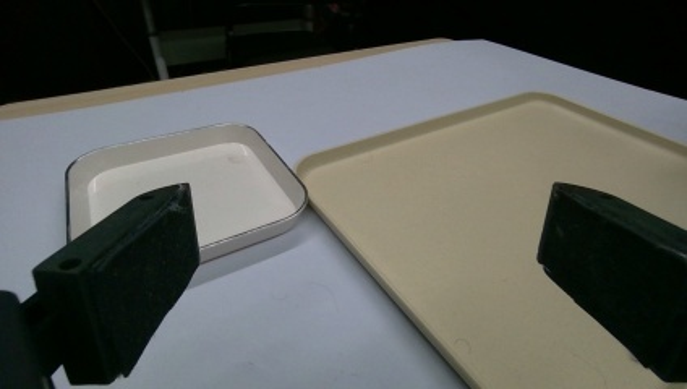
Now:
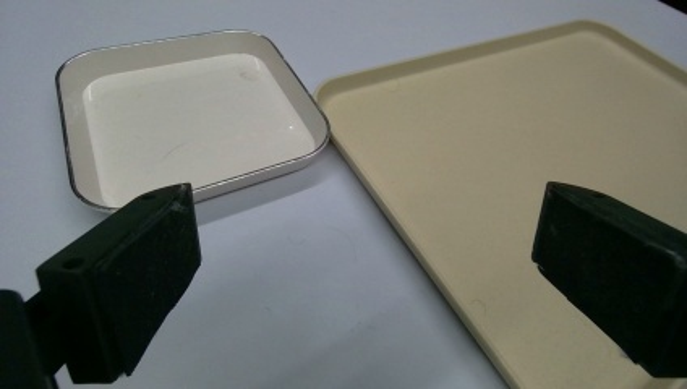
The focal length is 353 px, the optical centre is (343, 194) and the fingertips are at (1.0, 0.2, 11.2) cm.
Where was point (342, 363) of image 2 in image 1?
out of view
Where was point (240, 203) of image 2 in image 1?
[227, 266]
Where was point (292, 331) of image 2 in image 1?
[275, 384]
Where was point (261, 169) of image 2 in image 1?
[245, 232]
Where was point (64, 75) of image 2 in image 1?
[73, 170]
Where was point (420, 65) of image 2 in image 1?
[389, 138]
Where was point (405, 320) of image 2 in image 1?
[390, 365]
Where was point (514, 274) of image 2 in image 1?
[496, 313]
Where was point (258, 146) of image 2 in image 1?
[243, 216]
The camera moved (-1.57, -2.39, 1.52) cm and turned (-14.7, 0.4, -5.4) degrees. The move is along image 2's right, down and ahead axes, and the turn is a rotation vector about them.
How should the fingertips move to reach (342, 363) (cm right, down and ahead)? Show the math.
In image 1: out of view, so can't triangulate
Depth by eye ≈ 16.4 cm
Right of the camera = (x − centre x) × depth ÷ focal length = (342 − 343) × 16.4 ÷ 353 = 0.0 cm
Down from the camera = (y − centre y) × depth ÷ focal length = (363 − 194) × 16.4 ÷ 353 = 7.9 cm
From the fingertips = (right, down, depth) − fingertips = (0.0, 7.9, 16.4) − (1.0, 0.2, 11.2) = (-1.0, 7.7, 5.2) cm
Between the fingers? no
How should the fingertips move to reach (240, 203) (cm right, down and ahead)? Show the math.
In image 1: (227, 266)
Lens distortion: small
With the camera's turn undone = (227, 266) rotated by (14.7, -0.4, 5.4) degrees = (224, 163)
Disparity in y = 163 − 203 = -40 px
Pixels from centre = 163 − 194 = -31 px
Depth = (focal length × move down − pixels from centre × move ahead) ÷ disparity = (353 × (-2.39) − (-31) × 1.52) ÷ (-40) = (-843.67 − (-47.12)) ÷ (-40) = -796.55 ÷ (-40) = 19.9 cm
Right of the camera = (x − centre x) × depth ÷ focal length = (240 − 343) × 19.9 ÷ 353 = -5.8 cm
Down from the camera = (y − centre y) × depth ÷ focal length = (203 − 194) × 19.9 ÷ 353 = 0.5 cm
From the fingertips = (right, down, depth) − fingertips = (-5.8, 0.5, 19.9) − (1.0, 0.2, 11.2) = (-6.8, 0.3, 8.7) cm
Between the fingers? no
